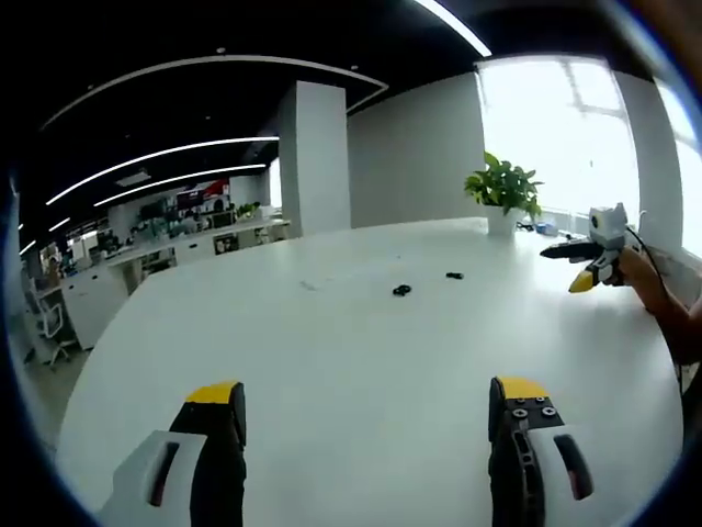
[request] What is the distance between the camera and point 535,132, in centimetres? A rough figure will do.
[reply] 150 centimetres.
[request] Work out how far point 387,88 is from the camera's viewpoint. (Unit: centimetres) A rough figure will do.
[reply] Maybe 235 centimetres.
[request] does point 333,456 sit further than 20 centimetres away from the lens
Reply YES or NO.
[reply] NO
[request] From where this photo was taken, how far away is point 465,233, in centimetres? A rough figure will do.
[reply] 89 centimetres.
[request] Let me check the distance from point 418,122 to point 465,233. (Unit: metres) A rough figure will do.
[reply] About 2.36 metres.
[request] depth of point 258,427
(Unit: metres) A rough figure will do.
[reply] Around 0.13 metres.
